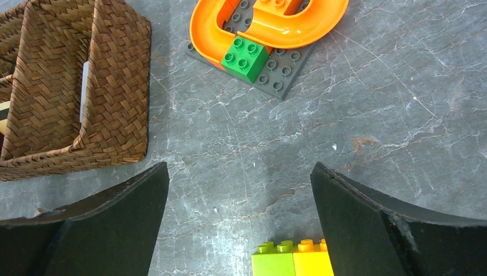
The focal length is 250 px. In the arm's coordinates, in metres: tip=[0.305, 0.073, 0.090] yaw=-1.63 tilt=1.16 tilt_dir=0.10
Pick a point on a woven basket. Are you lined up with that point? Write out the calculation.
Woven basket: at (76, 31)
Where the gripper would land if it went straight down: (271, 177)
Offset right in the image ≈ -0.256 m
Offset up in the image ≈ 0.202 m
Image right, in the arm's axes = (cos(yaw), sin(yaw)) = (cos(-1.63), sin(-1.63)) = (-0.059, -0.998)
Image up, in the arm's axes = (-sin(yaw), cos(yaw)) = (0.998, -0.059)
Move = offset right · image right + offset up · image up = -0.256 · (-0.059, -0.998) + 0.202 · (0.998, -0.059) = (0.217, 0.244) m
New position = tip + move = (0.305, 0.073) + (0.217, 0.244) = (0.522, 0.317) m
Distance to move = √(0.217² + 0.244²) = 0.327 m
Lined up (within 0.02 m)? 0.327 ≥ 0.02, so no
